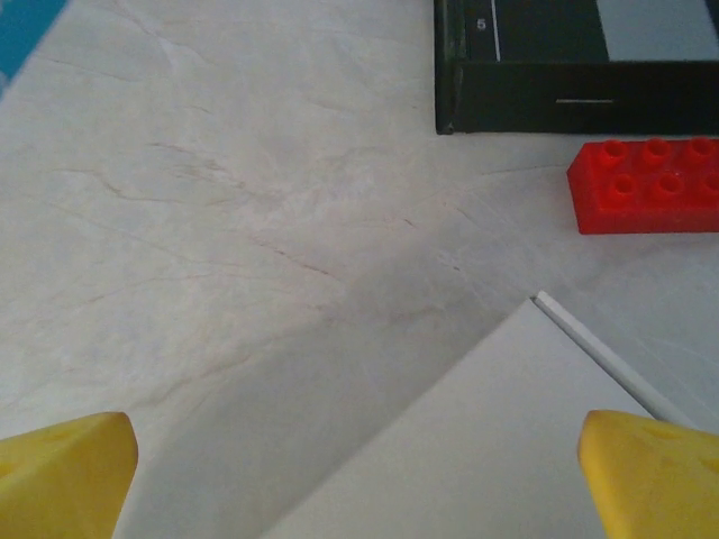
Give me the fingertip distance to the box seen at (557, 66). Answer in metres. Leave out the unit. 0.151
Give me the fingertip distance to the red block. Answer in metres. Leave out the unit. 0.144
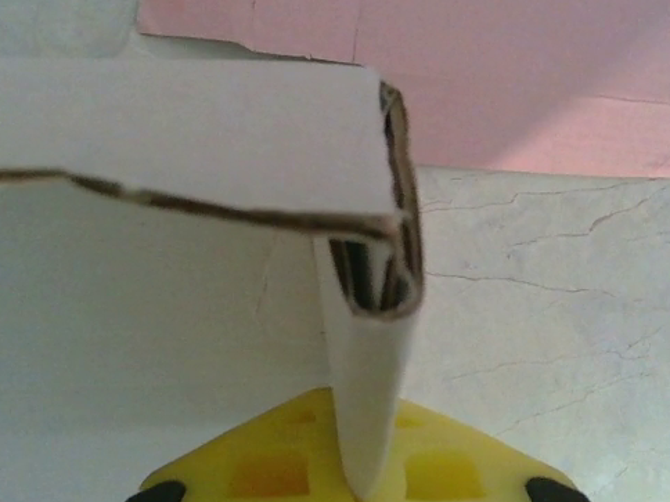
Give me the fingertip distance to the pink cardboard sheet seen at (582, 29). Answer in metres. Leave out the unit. 0.158
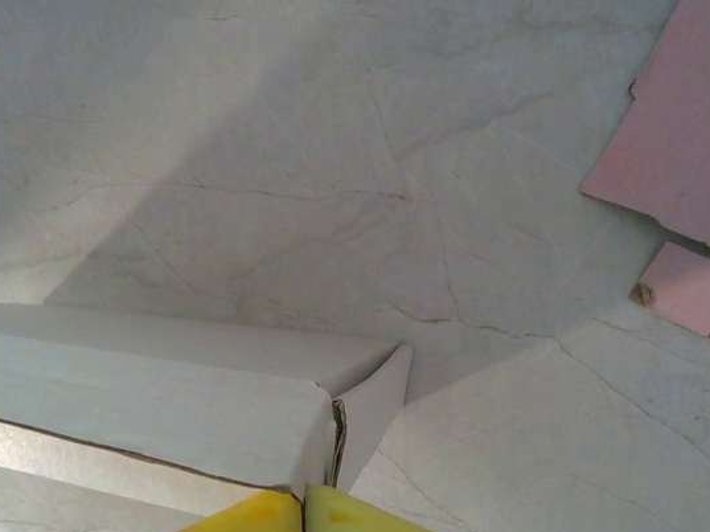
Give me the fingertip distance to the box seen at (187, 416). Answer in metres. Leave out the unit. 0.038
